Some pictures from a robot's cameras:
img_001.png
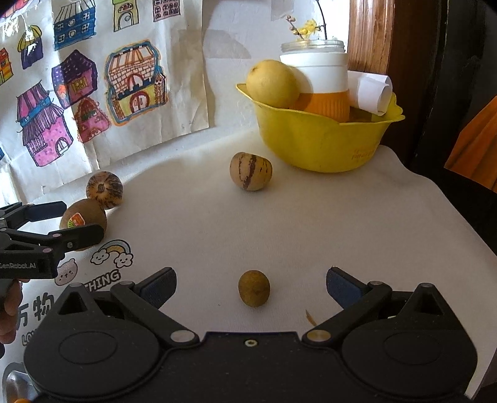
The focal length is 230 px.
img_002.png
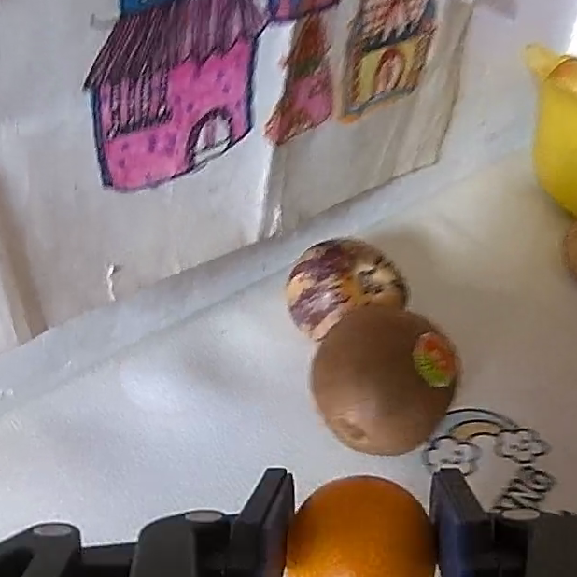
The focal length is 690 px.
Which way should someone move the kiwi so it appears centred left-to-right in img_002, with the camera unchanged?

left

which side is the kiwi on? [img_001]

left

